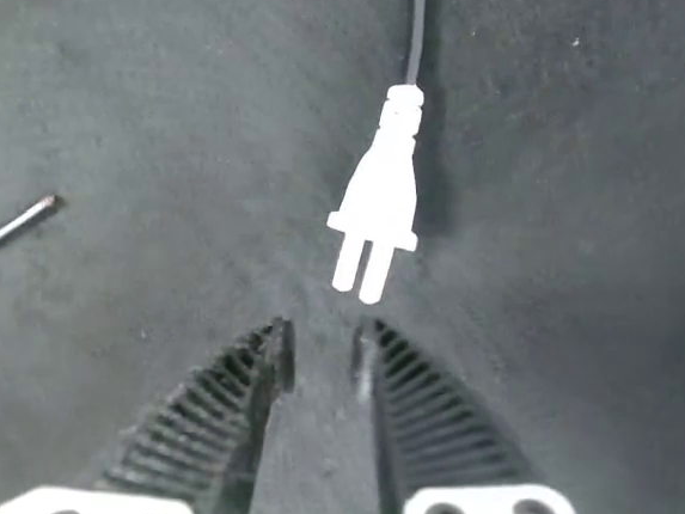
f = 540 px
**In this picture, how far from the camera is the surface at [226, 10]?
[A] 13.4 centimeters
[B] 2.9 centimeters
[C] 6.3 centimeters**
[A]

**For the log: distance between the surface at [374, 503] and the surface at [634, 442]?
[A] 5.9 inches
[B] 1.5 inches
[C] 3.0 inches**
[C]

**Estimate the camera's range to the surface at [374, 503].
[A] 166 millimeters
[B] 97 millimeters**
[A]

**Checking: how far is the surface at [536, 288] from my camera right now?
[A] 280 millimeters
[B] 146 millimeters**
[B]

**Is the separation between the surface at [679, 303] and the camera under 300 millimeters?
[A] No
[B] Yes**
[B]

